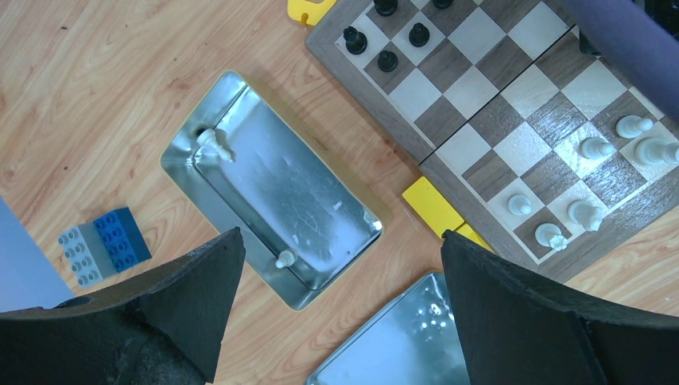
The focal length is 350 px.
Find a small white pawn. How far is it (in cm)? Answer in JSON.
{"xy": [550, 238], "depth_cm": 24.2}
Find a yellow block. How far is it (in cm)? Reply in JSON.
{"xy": [423, 196], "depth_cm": 28.5}
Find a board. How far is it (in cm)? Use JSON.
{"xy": [491, 102], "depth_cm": 26.2}
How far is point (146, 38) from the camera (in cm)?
35.5
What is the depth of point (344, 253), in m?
0.333
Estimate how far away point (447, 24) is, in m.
0.262
